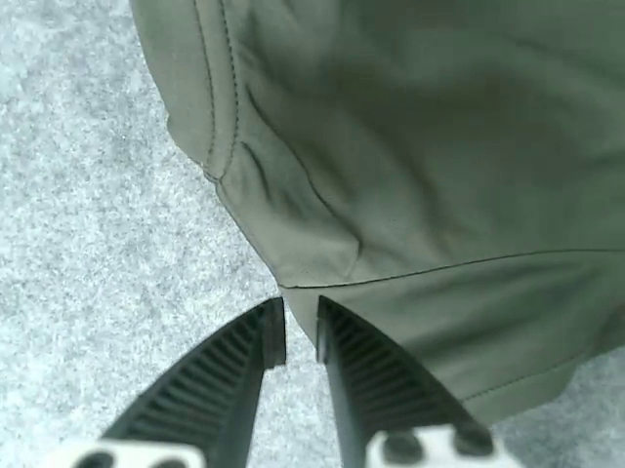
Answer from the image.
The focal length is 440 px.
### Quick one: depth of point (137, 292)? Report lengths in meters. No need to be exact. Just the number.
0.19

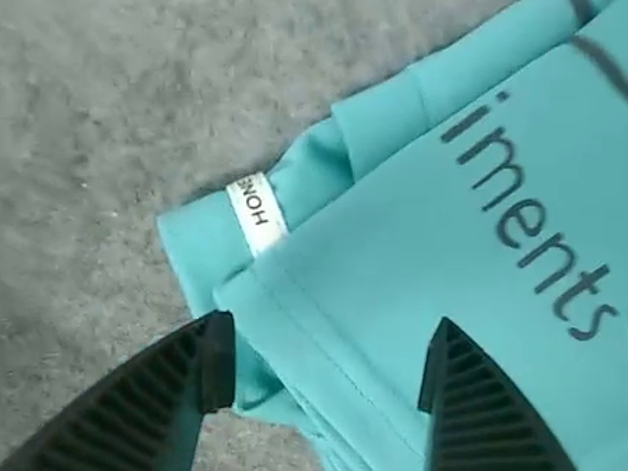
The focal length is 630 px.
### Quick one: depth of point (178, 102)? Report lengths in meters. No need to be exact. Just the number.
0.16

